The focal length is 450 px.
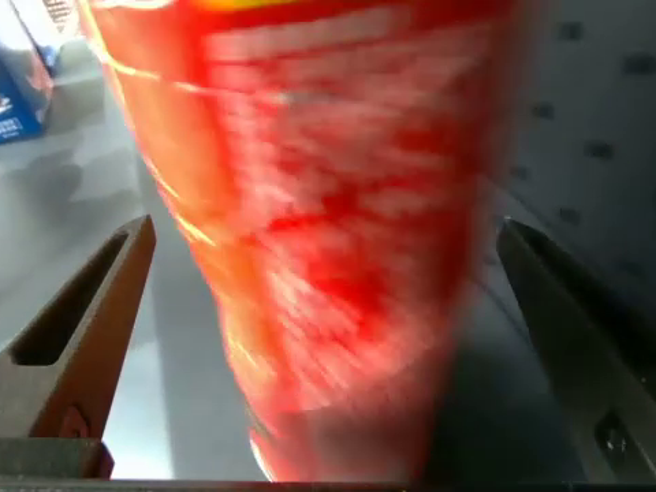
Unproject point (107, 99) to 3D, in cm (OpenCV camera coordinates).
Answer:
(-20.2, -13.5, 39.2)

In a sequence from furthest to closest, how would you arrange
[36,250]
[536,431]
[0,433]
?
[36,250] > [536,431] > [0,433]

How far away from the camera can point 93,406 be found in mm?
82

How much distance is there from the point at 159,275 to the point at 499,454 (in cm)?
18.4

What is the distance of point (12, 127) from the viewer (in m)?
0.355

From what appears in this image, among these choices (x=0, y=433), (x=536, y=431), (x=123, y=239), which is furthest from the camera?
(x=536, y=431)

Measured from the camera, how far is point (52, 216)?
0.281 meters

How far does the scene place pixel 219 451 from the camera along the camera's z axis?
0.569 ft

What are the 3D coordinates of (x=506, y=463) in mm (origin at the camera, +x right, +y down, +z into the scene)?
(67, 82, 168)

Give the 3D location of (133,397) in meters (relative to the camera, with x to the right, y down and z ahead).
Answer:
(-0.086, 0.068, 0.191)

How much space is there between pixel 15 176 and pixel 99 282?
297 millimetres

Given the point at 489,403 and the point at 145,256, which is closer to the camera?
the point at 145,256

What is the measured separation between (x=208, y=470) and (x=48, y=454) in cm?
12.6

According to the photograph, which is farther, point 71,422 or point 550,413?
point 550,413

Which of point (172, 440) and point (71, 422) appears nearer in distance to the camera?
point (71, 422)

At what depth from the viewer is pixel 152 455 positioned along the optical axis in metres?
0.173

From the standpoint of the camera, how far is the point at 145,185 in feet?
0.970

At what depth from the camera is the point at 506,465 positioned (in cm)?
16.8

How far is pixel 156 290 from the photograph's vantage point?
0.232 m

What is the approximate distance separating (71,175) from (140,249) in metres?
0.252

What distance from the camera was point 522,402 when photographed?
7.29 inches

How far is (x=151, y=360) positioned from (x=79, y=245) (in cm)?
10.3

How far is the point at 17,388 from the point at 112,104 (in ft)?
1.229
